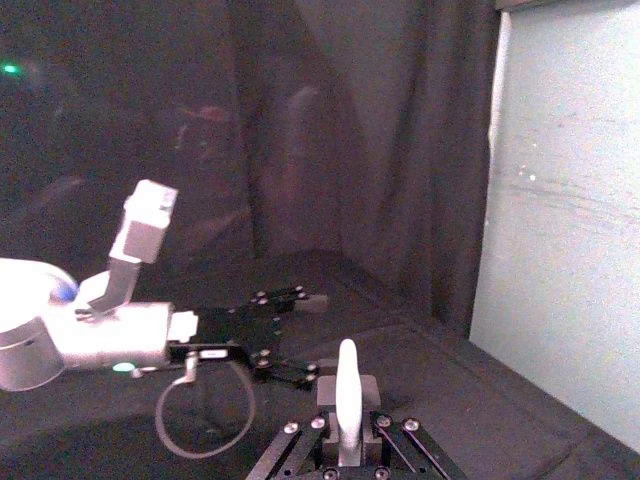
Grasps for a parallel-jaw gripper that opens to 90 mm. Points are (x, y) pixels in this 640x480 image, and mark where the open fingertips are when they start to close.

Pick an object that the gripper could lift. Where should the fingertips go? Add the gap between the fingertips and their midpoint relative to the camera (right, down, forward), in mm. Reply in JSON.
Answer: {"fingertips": [[215, 447], [221, 469]], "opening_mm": 27, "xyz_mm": [-94, 204, 366]}

